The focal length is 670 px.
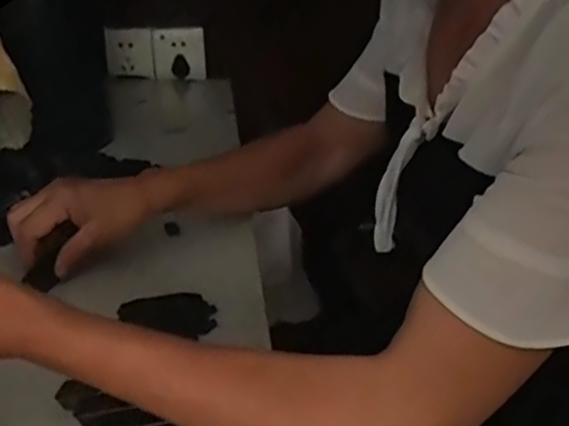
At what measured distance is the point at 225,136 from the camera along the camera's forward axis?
98.3 centimetres

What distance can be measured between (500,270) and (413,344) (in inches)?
2.40

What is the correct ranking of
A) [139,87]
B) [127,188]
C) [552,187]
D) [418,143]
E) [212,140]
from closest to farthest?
[552,187] → [418,143] → [127,188] → [212,140] → [139,87]

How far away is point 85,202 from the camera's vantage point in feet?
1.92

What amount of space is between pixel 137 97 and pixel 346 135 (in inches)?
19.16

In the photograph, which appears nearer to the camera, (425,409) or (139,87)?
(425,409)

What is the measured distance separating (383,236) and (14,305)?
0.30m

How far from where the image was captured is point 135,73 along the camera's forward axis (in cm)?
116.8

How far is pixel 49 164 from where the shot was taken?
74.0 cm

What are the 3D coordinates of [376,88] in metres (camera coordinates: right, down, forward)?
(0.088, -0.120, 0.644)

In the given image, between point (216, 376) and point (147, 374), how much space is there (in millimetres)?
40

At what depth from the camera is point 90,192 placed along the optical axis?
592mm

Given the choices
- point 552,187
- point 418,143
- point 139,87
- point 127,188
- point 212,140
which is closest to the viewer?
point 552,187

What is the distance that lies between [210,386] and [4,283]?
13.2 cm

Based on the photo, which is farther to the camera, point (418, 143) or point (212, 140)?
point (212, 140)

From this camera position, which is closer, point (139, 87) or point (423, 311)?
point (423, 311)

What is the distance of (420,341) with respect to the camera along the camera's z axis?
35.5 cm

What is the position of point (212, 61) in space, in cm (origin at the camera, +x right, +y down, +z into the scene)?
(-12.6, -26.7, 119.0)

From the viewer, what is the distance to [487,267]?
0.35m

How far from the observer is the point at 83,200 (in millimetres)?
586

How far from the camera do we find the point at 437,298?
358 millimetres

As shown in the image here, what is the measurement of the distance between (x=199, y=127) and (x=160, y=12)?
0.24 meters

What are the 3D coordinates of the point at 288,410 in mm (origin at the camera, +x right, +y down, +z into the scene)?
(2, 105, 354)
